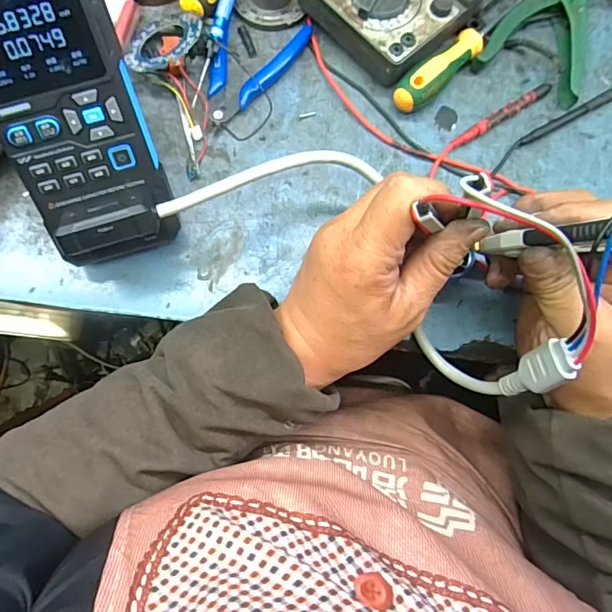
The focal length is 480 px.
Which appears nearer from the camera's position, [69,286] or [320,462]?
[320,462]

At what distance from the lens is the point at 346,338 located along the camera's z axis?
275 mm

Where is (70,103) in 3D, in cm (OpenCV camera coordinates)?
(-13.9, -11.9, 27.0)

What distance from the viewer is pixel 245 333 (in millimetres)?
296

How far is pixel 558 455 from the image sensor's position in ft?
1.03

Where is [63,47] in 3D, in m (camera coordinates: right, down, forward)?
(-0.136, -0.144, 0.255)

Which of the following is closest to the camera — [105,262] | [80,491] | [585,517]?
[80,491]

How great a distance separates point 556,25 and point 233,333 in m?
0.38

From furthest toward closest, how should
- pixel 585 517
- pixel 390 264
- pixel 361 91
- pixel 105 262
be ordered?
pixel 361 91, pixel 105 262, pixel 585 517, pixel 390 264

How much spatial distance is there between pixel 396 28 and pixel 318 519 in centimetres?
34.8

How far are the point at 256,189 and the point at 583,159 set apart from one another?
0.26m

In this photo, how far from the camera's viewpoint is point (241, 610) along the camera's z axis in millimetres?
172

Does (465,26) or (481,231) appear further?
(465,26)

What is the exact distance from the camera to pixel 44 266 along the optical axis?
0.35 metres

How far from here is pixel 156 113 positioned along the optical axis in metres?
0.38

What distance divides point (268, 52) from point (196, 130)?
0.314 feet

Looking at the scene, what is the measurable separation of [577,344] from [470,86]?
0.811 ft

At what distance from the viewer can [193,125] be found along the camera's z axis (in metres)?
0.38

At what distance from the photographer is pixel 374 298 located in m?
0.26

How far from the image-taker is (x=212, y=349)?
0.30 m

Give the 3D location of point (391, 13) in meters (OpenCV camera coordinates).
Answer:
(0.065, -0.225, 0.369)

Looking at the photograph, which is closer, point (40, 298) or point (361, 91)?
point (40, 298)

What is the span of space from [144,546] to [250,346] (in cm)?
11.9
